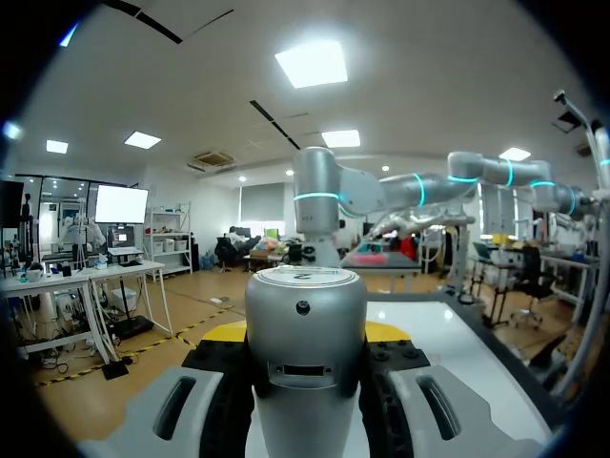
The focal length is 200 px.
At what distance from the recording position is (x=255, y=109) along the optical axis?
2190 millimetres

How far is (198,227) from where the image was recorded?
4.792 meters

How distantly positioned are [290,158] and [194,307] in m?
3.424

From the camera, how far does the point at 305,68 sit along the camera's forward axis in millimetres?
1416

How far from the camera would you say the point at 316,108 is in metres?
2.272

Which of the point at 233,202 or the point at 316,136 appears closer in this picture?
the point at 316,136

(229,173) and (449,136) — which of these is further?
(229,173)

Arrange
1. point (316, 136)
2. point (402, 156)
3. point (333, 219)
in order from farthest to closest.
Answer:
point (402, 156) → point (316, 136) → point (333, 219)

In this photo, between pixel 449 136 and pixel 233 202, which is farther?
pixel 233 202

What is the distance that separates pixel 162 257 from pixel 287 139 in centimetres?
370.2

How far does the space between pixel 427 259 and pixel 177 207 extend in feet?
19.394

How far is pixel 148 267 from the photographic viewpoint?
4.312ft

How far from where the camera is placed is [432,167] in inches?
151.09

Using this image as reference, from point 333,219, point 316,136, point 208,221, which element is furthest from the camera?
point 208,221

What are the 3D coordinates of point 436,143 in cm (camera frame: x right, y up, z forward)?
(230.4, 169.2, 288.1)

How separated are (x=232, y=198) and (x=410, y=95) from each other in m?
5.393

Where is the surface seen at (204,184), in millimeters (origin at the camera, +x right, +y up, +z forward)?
(-2895, 1415, 4880)

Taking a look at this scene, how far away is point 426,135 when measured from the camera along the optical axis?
8.715ft

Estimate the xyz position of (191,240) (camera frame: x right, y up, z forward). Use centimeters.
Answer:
(-297.7, -11.9, 443.9)

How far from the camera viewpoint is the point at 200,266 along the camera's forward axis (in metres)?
4.725

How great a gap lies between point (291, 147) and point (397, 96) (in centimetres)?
224.8

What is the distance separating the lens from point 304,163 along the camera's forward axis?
0.412 meters

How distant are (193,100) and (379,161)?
361.3 centimetres
